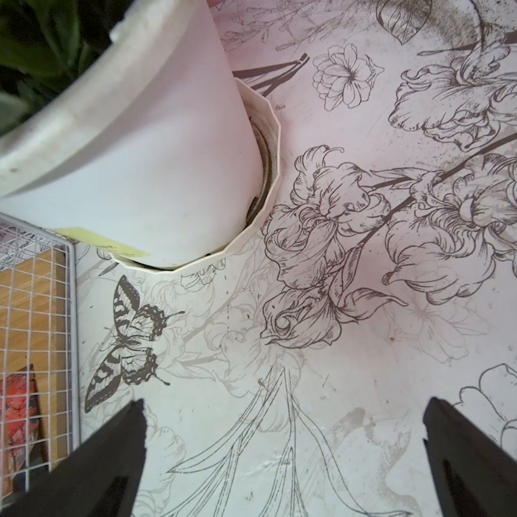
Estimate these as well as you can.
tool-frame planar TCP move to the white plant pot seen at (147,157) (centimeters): 5.7 to the left / 6.8 up
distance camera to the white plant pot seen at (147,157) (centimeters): 11.8
